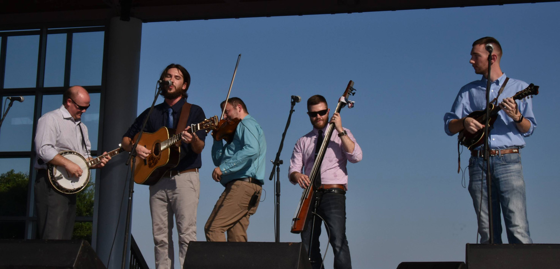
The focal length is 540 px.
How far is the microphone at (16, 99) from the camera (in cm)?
439.8
